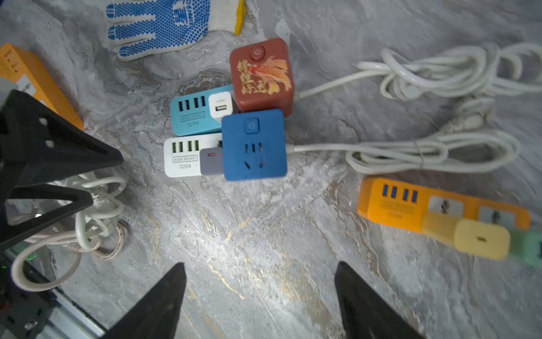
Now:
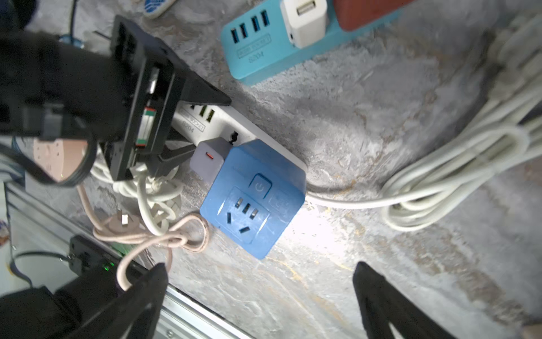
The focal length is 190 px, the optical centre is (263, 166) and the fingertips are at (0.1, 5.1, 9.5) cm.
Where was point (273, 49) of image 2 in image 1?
[205, 122]
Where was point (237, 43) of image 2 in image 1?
[181, 111]
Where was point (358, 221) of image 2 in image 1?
[247, 251]
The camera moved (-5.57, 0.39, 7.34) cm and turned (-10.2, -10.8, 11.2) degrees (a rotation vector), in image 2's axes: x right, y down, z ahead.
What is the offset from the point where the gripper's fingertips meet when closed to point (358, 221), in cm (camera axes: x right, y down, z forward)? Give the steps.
In image 1: (247, 251)
Lens distortion: small
Corrected for the turn = (247, 251) rotated by (10.2, 10.8, -11.2) degrees = (295, 212)
Disparity in x = 295 - 358 = -63 px
Pixels from centre = 295 - 263 = 32 px
Depth = (focal length · move right - pixels from centre · move ahead) / disparity = (190 · (-5.57) - 32 · 7.34) / (-63) = (-1058.3 - 234.88) / (-63) = -1293.18 / (-63) = 20.5 cm
Right of the camera ≈ 10.3 cm
Down from the camera ≈ 5.5 cm
Offset = (right, down, depth) - fingertips = (10.3, 5.5, 20.5) - (0.1, 5.1, 9.5) = (10.2, 0.4, 11.0) cm
Between the fingers? no
